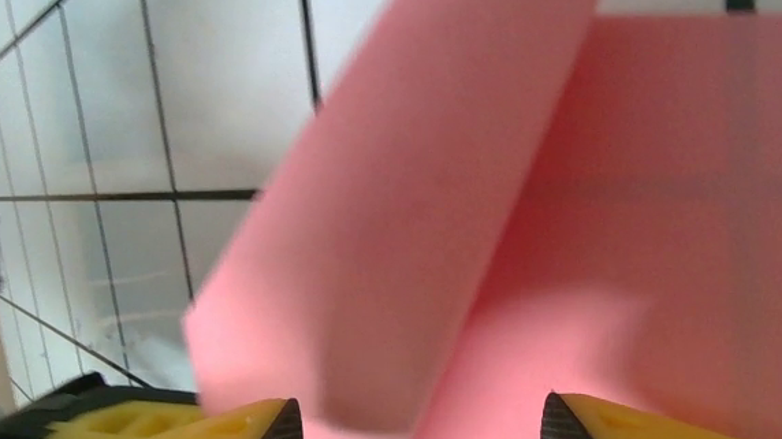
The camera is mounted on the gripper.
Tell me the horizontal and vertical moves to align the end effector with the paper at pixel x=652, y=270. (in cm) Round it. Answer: 4 centimeters right; 2 centimeters up
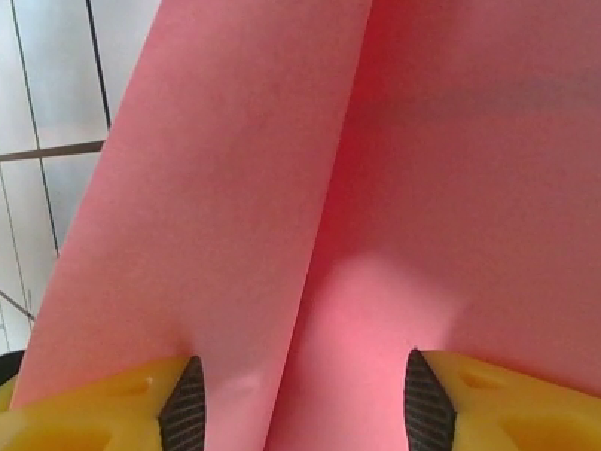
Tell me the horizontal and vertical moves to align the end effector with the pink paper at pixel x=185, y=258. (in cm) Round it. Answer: 2 centimeters left; 2 centimeters up
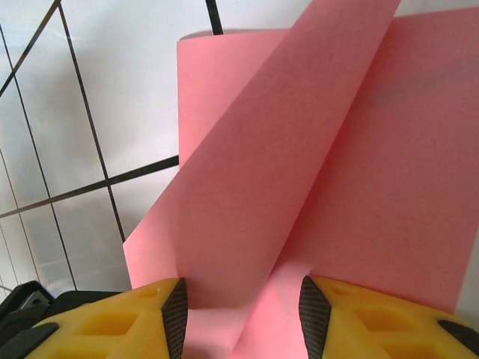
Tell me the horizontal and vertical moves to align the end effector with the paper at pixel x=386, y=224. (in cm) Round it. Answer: 3 centimeters right; 3 centimeters up
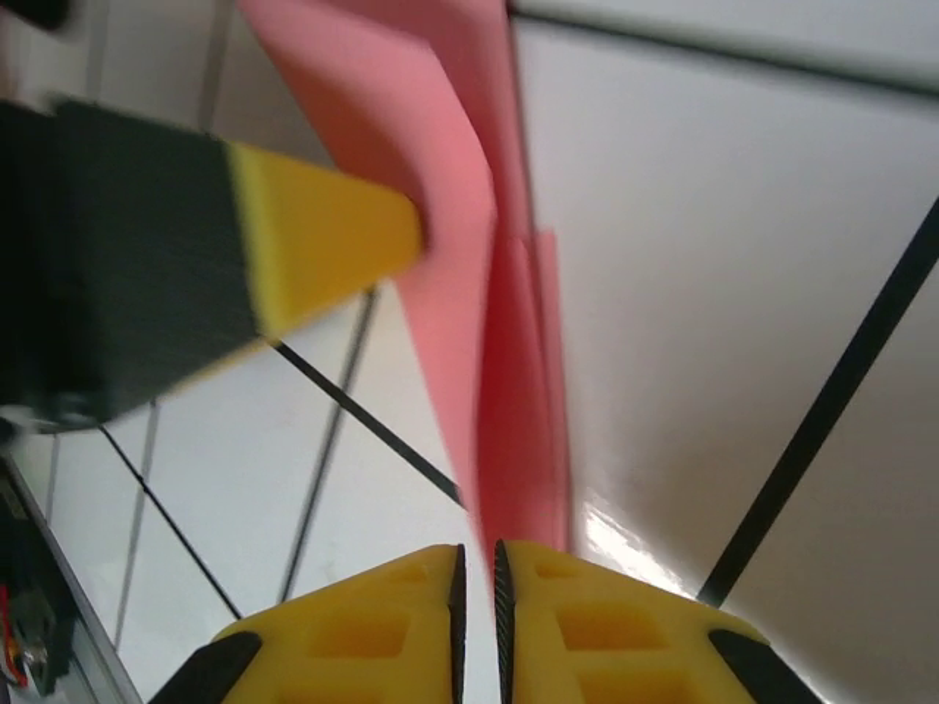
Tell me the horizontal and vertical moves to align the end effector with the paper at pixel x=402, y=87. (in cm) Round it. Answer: 2 centimeters left; 7 centimeters up
